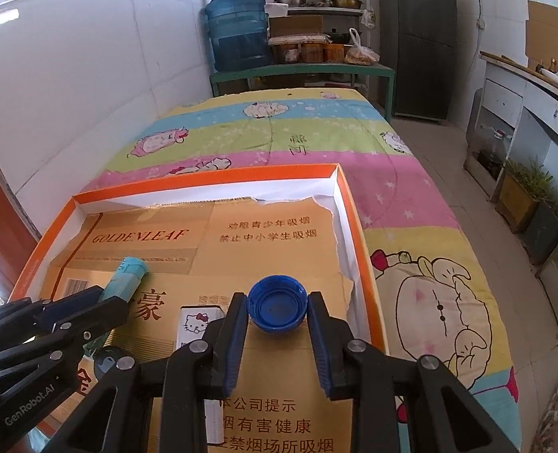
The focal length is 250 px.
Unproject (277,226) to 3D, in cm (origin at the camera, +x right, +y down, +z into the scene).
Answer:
(-0.1, 0.0, 19.2)

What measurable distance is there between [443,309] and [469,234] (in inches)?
39.69

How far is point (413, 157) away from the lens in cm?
27.3

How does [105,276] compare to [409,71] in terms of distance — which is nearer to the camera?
[105,276]

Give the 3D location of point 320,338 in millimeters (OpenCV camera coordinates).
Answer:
(16, 42, 86)

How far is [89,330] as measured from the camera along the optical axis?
0.318ft

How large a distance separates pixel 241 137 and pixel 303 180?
0.176 m

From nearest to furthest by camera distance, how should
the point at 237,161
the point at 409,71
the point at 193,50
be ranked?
the point at 237,161, the point at 193,50, the point at 409,71

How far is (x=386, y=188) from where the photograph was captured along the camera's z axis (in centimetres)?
22.6

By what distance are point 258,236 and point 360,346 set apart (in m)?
0.124

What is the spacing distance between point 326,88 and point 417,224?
501mm

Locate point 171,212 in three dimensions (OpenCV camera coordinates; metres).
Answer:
(-0.102, -0.014, 0.218)

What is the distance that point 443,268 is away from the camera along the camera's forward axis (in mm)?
152

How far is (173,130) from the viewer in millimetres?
413

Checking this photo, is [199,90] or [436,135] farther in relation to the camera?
[436,135]

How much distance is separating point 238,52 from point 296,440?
121.4cm

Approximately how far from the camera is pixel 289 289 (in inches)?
4.91

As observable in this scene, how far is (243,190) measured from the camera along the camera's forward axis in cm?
21.5

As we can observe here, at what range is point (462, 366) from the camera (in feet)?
0.325

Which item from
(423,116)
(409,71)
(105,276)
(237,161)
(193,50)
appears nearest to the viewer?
(105,276)

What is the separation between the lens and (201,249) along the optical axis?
180 mm

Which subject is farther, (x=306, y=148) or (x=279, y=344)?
(x=306, y=148)

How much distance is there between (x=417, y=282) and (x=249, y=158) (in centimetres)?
22.5
